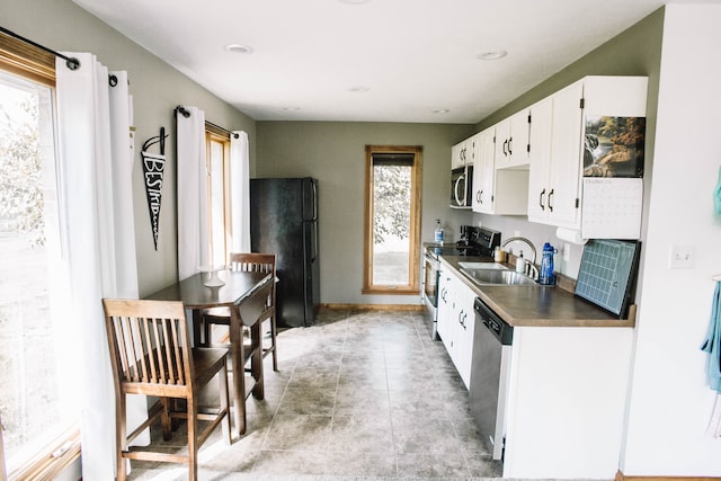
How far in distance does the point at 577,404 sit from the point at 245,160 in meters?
3.59

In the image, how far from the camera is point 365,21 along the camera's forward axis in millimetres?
2127

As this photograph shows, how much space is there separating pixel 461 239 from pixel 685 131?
121 inches

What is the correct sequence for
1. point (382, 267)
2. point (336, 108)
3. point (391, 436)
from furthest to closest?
point (382, 267), point (336, 108), point (391, 436)

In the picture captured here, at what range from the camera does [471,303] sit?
281cm

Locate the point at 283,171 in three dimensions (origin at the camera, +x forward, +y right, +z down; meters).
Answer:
(5.08, -1.01, -0.90)

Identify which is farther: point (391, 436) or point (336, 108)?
point (336, 108)

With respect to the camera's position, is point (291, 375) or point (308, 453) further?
point (291, 375)

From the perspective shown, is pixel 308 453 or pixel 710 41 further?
pixel 308 453

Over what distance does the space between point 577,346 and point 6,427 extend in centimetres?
277

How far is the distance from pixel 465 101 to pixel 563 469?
315 centimetres

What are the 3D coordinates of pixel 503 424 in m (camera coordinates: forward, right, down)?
(2.13, 0.78, 1.01)

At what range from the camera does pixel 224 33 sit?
231 centimetres

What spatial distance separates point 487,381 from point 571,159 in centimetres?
136

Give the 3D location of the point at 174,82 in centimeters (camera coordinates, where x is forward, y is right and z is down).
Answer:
(293, -141, -119)

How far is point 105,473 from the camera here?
6.57 feet

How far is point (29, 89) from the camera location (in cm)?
181

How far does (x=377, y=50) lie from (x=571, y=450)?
262 centimetres

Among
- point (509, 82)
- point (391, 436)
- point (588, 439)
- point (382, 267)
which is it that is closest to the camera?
point (588, 439)

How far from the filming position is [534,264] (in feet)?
10.5

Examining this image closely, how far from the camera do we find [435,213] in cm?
509

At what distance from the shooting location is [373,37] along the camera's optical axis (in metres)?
2.33

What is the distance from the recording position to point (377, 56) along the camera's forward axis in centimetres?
265
